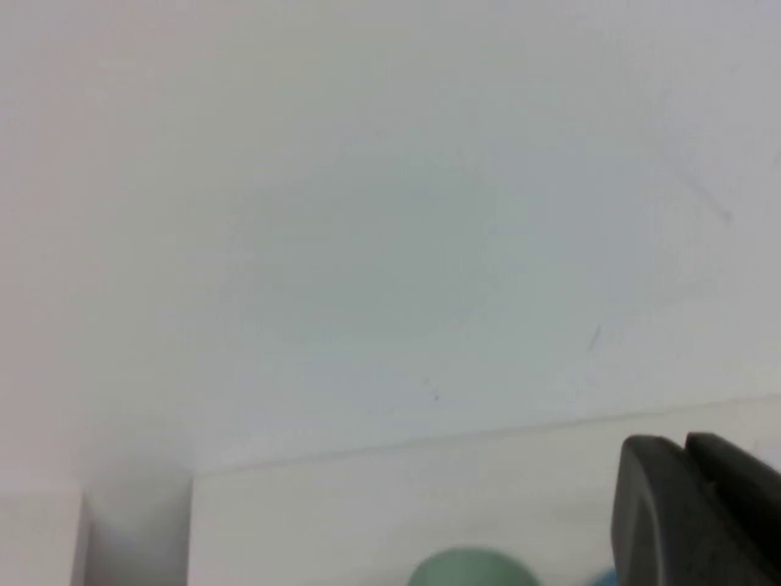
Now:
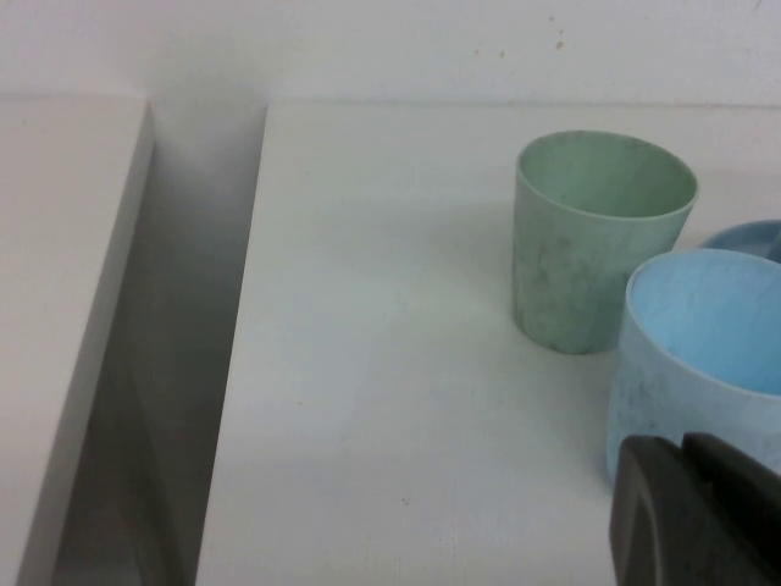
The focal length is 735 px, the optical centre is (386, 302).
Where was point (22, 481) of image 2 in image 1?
out of view
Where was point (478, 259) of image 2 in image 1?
out of view
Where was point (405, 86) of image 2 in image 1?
[314, 441]
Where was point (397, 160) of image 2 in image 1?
[314, 528]
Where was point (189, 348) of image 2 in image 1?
out of view
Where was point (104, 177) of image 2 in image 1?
out of view
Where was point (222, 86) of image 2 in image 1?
[151, 468]
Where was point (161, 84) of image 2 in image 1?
[95, 476]
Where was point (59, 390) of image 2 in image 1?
out of view
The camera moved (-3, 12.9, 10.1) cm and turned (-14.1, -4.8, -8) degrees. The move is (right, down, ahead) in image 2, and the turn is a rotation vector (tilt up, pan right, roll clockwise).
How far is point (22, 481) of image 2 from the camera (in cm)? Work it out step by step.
Same point in image 1: out of view, so can't triangulate
Depth by eye ~ 30.7 cm
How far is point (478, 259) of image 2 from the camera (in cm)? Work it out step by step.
Same point in image 1: out of view, so can't triangulate
Depth by eye ~ 44.0 cm
